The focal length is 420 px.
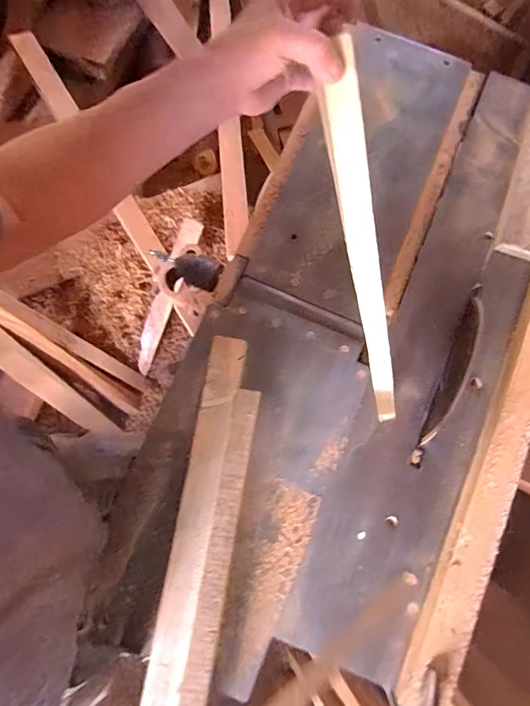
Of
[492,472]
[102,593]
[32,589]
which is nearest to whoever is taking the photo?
[32,589]

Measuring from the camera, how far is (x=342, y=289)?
62.7 centimetres

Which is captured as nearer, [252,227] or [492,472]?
[492,472]

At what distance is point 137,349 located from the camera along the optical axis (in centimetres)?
126.3

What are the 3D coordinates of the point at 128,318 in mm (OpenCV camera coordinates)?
(-374, -99, 1215)

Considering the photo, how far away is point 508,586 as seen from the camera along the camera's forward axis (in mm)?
826

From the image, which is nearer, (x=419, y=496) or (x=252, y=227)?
(x=419, y=496)

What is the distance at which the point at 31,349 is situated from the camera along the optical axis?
107.3 cm

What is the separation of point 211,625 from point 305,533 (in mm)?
155

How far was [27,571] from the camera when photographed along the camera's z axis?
0.331 m

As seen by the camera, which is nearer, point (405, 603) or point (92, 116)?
point (92, 116)

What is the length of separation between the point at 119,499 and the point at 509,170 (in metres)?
0.764

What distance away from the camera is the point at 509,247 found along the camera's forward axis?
59.8cm

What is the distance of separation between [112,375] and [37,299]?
27.4cm

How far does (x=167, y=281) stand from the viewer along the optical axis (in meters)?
0.867

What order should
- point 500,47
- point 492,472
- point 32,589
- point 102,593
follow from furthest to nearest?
point 500,47 > point 102,593 > point 492,472 > point 32,589

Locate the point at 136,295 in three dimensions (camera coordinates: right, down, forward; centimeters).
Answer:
(-34.6, -16.1, 118.6)

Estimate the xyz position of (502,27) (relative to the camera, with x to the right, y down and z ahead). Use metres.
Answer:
(0.869, -1.196, 1.413)

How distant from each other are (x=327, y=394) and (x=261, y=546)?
0.732ft

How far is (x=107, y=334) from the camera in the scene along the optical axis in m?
1.223

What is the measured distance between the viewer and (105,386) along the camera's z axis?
1231mm

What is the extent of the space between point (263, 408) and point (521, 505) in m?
0.681

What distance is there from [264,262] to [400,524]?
0.424 meters
